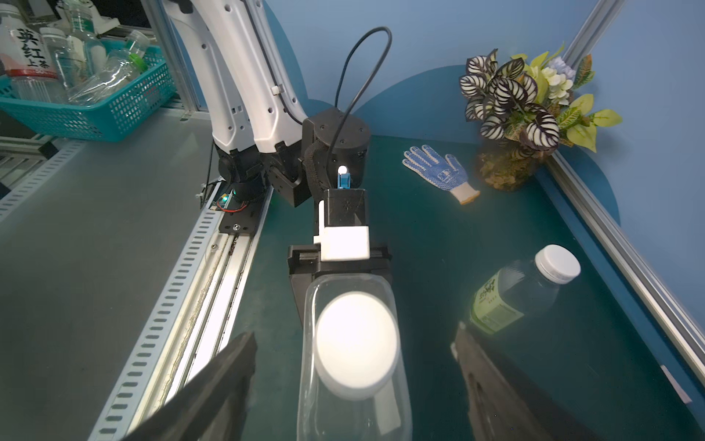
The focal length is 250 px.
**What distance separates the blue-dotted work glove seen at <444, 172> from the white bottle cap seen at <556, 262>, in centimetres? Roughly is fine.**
43 cm.

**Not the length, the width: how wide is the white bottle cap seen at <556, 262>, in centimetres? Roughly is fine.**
5 cm.

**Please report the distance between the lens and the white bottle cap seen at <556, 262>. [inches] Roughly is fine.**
12 in.

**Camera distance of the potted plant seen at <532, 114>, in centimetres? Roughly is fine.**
48 cm.

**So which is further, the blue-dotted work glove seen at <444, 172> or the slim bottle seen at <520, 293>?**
The blue-dotted work glove.

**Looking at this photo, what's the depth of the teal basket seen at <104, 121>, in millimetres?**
584 mm.

